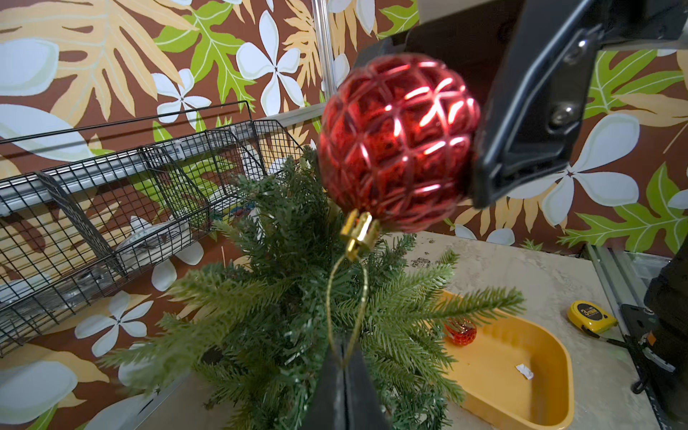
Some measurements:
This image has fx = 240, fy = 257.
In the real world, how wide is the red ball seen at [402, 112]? 4.3 centimeters.
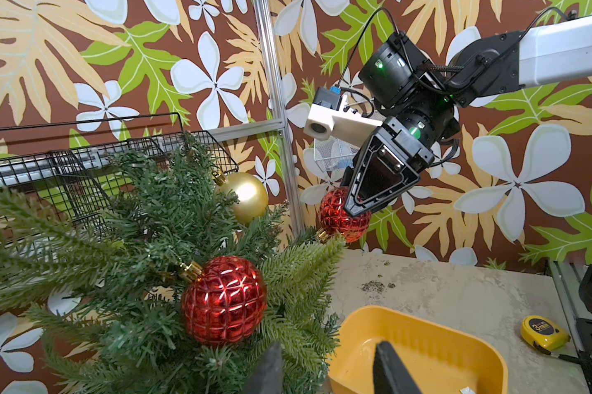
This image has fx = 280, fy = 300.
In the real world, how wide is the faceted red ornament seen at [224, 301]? 4.9 centimeters.
